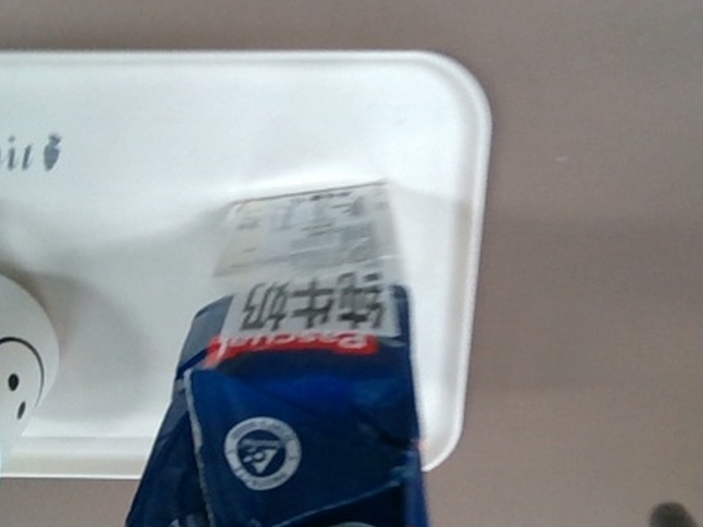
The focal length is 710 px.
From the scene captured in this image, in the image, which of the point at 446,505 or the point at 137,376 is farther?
the point at 446,505

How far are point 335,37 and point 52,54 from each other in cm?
12.1

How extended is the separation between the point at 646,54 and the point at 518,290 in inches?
4.71

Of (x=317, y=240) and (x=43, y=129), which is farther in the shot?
(x=43, y=129)

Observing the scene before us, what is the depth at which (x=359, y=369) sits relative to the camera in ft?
0.574

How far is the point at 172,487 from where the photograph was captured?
167mm

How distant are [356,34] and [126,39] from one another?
98 mm

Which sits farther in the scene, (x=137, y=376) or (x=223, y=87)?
(x=137, y=376)

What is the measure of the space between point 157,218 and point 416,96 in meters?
0.130

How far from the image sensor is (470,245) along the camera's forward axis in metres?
0.336

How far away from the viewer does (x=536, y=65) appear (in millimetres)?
313

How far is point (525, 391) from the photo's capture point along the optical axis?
1.234 ft

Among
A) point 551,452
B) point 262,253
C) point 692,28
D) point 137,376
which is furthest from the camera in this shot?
point 551,452

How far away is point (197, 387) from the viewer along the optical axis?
0.563 feet

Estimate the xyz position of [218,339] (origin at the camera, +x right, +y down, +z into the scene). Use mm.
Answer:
(-36, 21, 191)

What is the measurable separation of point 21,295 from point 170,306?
2.72 inches

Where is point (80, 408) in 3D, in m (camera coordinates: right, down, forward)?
(-0.144, 0.077, 0.370)

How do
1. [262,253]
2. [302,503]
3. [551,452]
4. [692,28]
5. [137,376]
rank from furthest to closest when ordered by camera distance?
[551,452] → [137,376] → [692,28] → [262,253] → [302,503]

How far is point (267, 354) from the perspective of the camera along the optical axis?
0.180 m

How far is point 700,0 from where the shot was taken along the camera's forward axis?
304 millimetres

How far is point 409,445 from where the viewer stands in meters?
0.168

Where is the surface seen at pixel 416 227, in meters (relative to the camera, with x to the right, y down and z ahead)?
(0.030, -0.016, 0.334)

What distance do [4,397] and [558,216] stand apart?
0.258 meters
